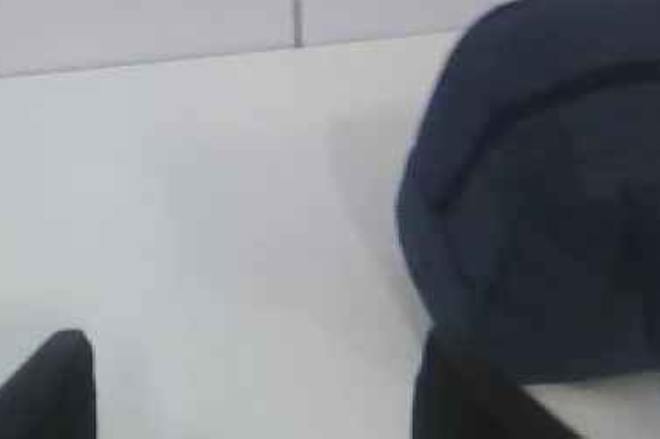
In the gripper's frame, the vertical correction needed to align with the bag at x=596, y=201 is 2.0 inches down.
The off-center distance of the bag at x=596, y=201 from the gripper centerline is 4.9 inches right.
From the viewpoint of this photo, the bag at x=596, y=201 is 12.1 inches away.
